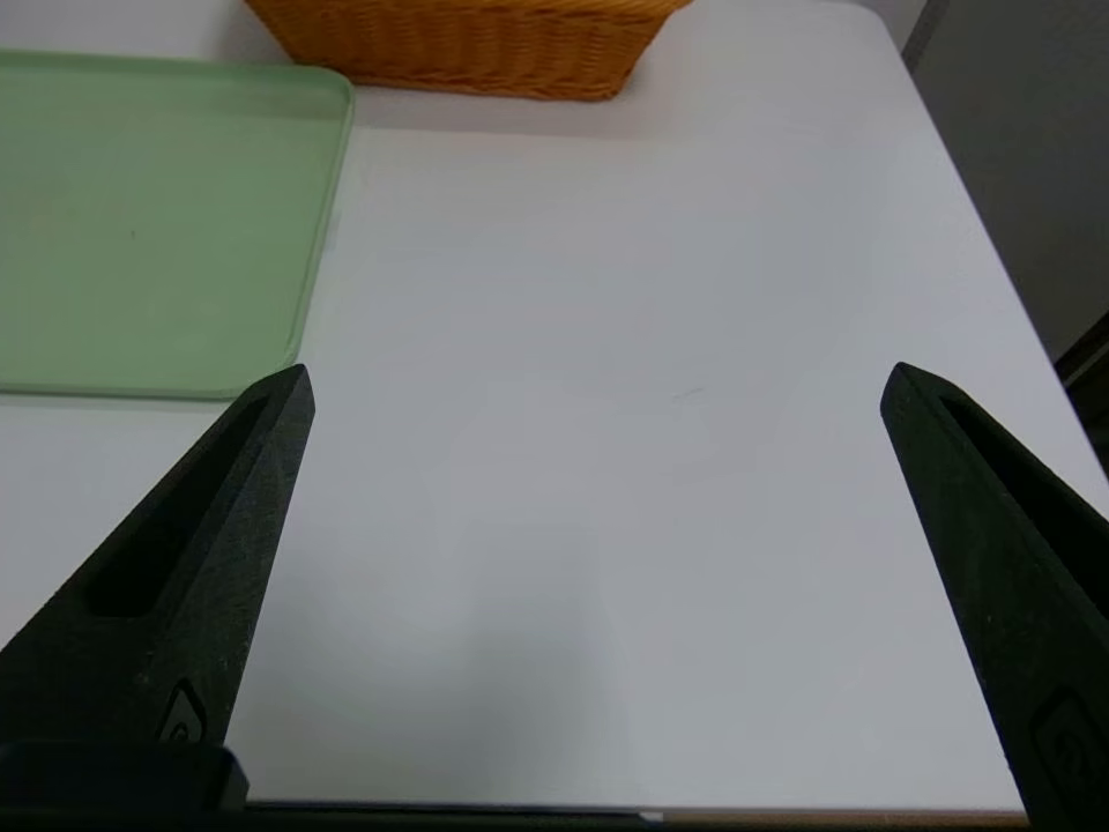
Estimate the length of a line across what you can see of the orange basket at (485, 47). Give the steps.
Actual size ≈ 22.8 cm
Opposite edges: (287, 50), (642, 50)
Apparent size = 642 - 287 = 355 px
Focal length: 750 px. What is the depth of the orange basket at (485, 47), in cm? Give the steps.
Depth = focal length * actual size / apparent size = 750 * 22.8 / 355 = 48.2 cm
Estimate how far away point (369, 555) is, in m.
0.319
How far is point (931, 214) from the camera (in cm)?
47.0
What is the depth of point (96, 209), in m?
0.420
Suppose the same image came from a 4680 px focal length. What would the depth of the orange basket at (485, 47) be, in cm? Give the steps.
Depth = focal length * actual size / apparent size = 4680 * 22.8 / 355 = 300.6 cm
